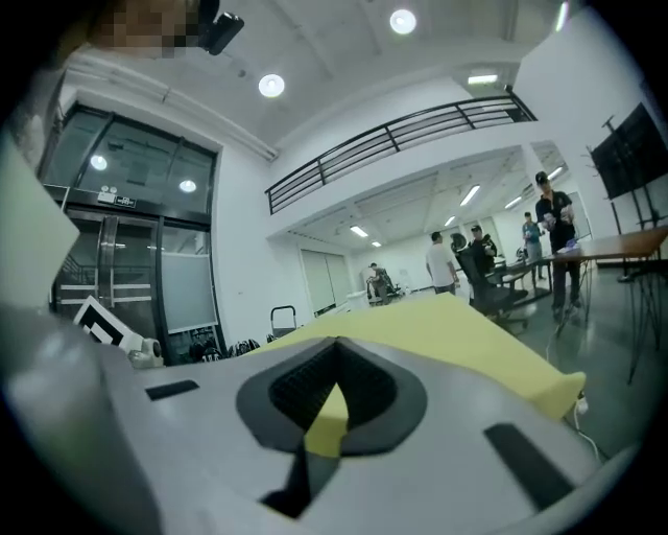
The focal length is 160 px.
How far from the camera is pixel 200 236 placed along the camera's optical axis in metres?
2.57

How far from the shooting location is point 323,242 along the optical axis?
5.60m

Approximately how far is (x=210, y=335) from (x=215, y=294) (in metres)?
0.88

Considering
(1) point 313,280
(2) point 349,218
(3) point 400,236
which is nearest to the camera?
(2) point 349,218

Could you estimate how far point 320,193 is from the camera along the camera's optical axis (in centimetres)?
279.8

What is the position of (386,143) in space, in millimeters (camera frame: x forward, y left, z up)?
(2412, -920, 2172)

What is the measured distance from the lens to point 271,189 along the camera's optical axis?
356.8cm

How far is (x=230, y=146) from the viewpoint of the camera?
2881mm

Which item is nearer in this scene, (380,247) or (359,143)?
(359,143)

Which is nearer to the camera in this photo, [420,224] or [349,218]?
[349,218]

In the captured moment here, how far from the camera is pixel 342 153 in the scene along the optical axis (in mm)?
2753

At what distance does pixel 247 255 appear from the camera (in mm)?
2930

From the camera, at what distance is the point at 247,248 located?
9.700 ft

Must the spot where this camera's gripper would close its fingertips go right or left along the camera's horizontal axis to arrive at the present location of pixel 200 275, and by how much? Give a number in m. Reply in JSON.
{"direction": "left", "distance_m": 2.448}

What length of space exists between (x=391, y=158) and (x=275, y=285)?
132.08 inches

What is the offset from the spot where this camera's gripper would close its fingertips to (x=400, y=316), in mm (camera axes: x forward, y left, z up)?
(678, -349, -234)

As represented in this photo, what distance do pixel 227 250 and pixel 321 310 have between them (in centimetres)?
331.4

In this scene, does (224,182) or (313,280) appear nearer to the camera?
(224,182)

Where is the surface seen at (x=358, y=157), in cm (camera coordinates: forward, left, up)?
(265.8, -42.1, 199.9)

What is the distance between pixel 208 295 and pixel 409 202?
186.40 inches

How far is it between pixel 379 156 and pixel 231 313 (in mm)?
3835

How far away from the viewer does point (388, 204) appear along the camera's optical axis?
3.51 m

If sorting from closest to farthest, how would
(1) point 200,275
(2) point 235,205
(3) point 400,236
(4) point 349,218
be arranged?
(1) point 200,275, (2) point 235,205, (4) point 349,218, (3) point 400,236

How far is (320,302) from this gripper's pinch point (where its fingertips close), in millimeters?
5028

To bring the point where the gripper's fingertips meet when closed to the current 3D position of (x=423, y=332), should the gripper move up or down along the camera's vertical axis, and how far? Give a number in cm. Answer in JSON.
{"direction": "down", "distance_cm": 19.9}

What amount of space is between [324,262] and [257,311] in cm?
323.9

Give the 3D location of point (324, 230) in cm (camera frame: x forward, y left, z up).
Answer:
(449.1, 35.4, 92.9)
